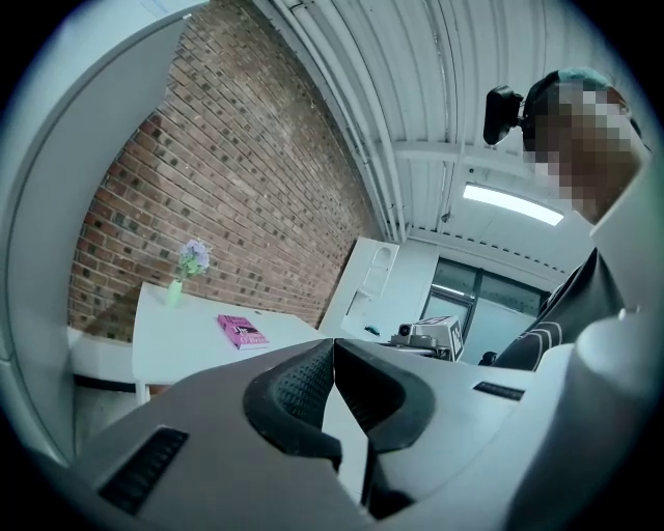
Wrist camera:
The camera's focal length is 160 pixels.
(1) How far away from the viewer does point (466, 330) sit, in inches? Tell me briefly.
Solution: Maybe 95.7 inches.
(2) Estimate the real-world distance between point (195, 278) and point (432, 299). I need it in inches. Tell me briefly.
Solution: Roughly 147.5 inches in a straight line.
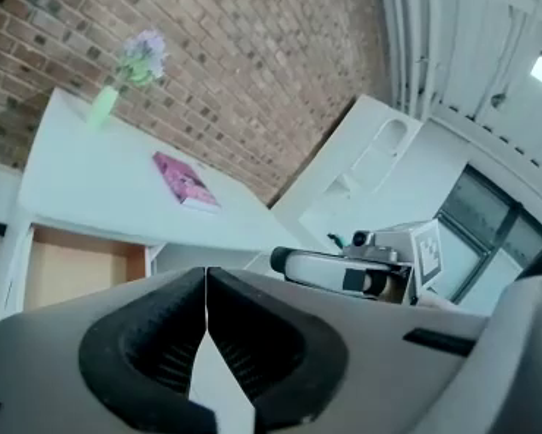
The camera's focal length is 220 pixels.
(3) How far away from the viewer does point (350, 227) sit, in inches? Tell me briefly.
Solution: Maybe 115.4 inches.
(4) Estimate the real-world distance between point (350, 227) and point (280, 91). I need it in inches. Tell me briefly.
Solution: Roughly 84.0 inches in a straight line.
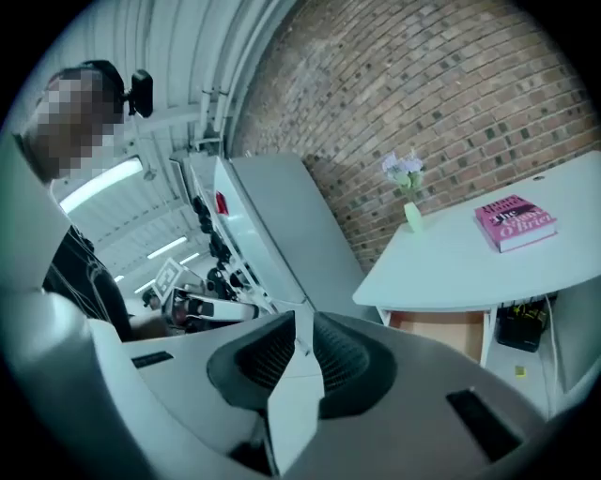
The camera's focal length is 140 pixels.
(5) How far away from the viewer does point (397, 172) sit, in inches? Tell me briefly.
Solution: Maybe 18.2 inches.
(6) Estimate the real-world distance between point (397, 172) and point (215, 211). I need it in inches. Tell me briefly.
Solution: Roughly 50.3 inches in a straight line.
